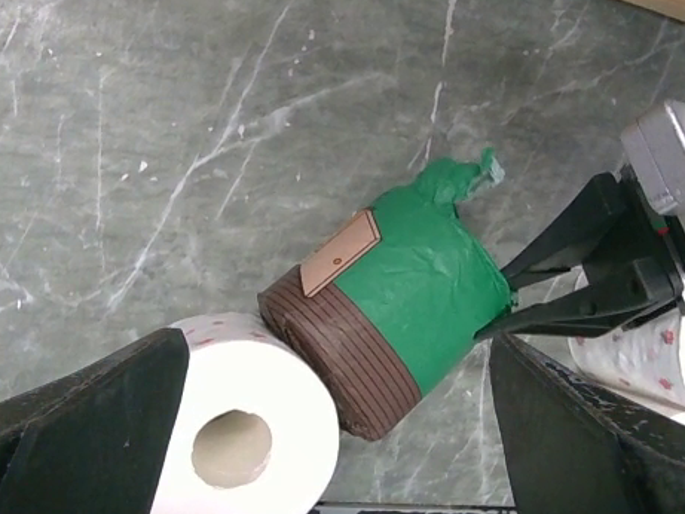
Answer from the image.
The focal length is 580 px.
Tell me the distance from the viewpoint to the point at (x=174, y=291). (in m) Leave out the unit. 0.380
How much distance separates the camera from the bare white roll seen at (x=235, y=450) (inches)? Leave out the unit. 11.9
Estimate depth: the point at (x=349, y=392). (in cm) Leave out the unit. 31.5
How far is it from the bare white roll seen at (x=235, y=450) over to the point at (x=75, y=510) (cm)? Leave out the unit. 21.5
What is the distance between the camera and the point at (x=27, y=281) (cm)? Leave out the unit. 35.4
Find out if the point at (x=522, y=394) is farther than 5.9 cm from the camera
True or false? true
